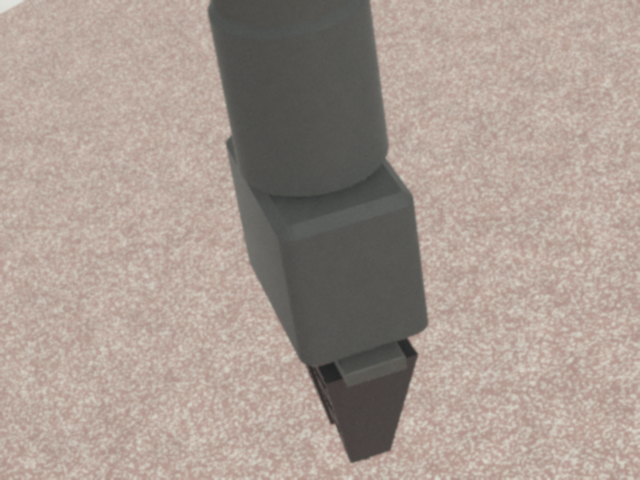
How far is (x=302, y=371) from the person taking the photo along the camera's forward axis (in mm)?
2515

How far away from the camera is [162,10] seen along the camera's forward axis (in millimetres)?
4145

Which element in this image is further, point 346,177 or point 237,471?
point 237,471

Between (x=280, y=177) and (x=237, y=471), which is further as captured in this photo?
(x=237, y=471)

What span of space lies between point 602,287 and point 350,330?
6.517 feet

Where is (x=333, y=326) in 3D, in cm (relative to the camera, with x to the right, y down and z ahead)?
(0.5, 3.0, 54.2)

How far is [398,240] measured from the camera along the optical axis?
0.531 m

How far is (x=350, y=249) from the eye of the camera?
20.74 inches

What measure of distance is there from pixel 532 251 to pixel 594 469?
1.927 feet

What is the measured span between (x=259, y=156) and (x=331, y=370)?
87 mm

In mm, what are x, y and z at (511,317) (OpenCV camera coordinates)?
(302, 122, 2482)

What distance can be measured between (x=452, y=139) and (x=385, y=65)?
44.5 cm

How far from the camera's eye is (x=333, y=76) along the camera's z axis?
0.503 metres

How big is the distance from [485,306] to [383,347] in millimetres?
1987

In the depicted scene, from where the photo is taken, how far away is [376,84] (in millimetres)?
522

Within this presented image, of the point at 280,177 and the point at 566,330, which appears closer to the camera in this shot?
the point at 280,177

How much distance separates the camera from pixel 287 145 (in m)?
0.515

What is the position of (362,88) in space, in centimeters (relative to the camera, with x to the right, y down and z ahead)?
(1.4, -4.9, 51.3)

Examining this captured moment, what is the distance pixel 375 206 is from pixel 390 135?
103.68 inches

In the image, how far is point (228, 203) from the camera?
10.134 ft

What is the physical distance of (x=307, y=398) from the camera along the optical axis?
2447 millimetres
